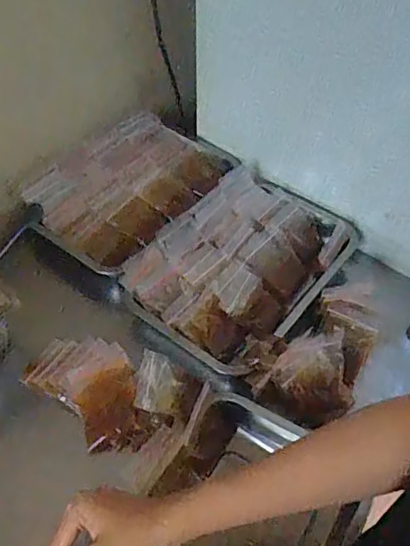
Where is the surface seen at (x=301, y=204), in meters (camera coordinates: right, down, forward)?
(0.146, -0.104, 0.801)

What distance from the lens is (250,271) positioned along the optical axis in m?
0.722

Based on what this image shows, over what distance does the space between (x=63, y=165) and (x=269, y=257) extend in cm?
36.0

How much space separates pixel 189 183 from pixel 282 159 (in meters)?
0.157

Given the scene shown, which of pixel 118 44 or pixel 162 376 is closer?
pixel 162 376

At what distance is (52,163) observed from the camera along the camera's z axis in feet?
2.775

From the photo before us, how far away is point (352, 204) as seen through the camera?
0.752m

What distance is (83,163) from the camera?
2.810 ft

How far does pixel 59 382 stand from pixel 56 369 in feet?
0.063

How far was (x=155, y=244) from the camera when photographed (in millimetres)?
744

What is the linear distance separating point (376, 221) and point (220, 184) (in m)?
0.234

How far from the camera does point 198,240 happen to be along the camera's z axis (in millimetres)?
760

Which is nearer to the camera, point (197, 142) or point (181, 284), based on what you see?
point (181, 284)

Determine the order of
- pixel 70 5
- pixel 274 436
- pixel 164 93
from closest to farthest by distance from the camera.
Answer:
pixel 274 436, pixel 70 5, pixel 164 93

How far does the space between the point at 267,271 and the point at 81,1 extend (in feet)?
1.570

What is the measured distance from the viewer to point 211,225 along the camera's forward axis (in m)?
0.766

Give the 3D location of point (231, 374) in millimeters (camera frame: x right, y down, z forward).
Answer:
(33, 122, 641)

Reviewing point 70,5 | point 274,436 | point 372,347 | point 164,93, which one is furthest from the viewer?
point 164,93

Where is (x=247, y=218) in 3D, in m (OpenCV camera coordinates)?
(0.063, -0.080, 0.782)

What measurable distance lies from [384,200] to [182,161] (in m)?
0.321

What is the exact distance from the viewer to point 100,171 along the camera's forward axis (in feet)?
2.833

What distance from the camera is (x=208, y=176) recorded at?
2.859 feet
